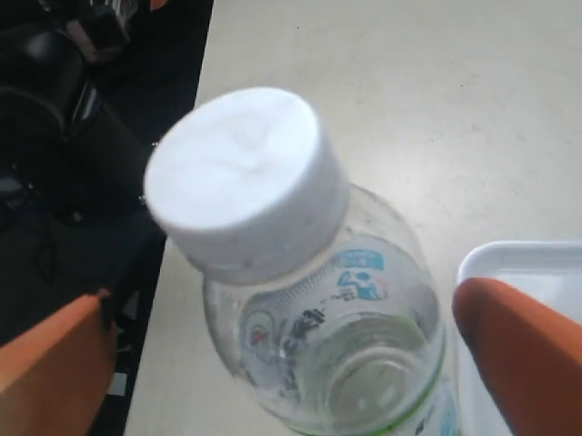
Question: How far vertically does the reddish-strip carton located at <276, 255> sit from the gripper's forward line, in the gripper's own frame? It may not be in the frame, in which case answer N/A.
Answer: N/A

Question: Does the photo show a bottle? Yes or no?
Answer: yes

